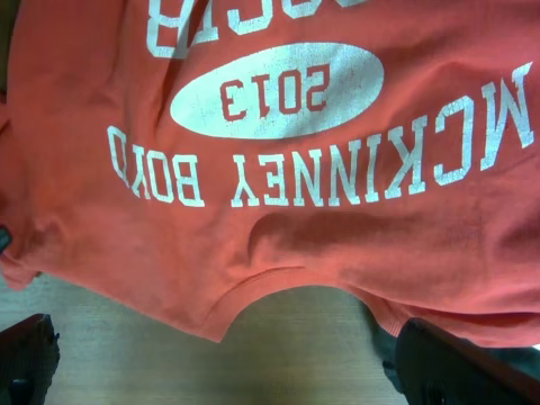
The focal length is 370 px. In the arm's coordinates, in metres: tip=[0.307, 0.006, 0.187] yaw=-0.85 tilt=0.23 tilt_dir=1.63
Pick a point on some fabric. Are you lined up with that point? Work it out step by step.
Fabric: at (233, 151)
Going straight down, the gripper lands at: (273, 182)
Offset right in the picture: about -0.028 m
Offset up in the picture: about 0.021 m
Picture right, in the arm's axes = (cos(yaw), sin(yaw)) = (cos(-0.85), sin(-0.85)) = (0.660, -0.751)
Picture up, in the arm's axes = (-sin(yaw), cos(yaw)) = (0.751, 0.660)
Move = offset right * picture right + offset up * picture up = -0.028 * (0.660, -0.751) + 0.021 * (0.751, 0.660) = (-0.003, 0.035) m
Target = tip + move = (0.307, 0.006) + (-0.003, 0.035) = (0.304, 0.041) m
Distance to move = sqrt((-0.003)^2 + 0.035^2) = 0.035 m
Lined up (within 0.02 m)? 0.035 >= 0.02, so no
